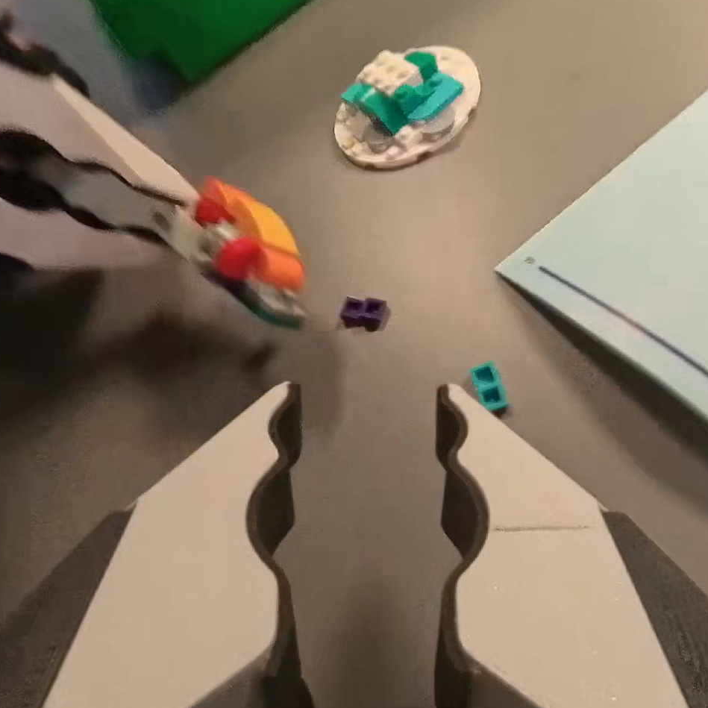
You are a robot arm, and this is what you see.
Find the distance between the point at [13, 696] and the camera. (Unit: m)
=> Depth: 0.063 metres.
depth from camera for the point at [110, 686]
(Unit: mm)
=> It's 64 millimetres away.
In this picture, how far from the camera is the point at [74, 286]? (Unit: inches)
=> Estimated at 12.2 inches.
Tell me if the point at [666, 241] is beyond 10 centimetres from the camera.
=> Yes
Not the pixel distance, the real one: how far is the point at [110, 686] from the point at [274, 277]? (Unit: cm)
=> 14.8 centimetres or so.
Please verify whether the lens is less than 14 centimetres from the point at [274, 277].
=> No
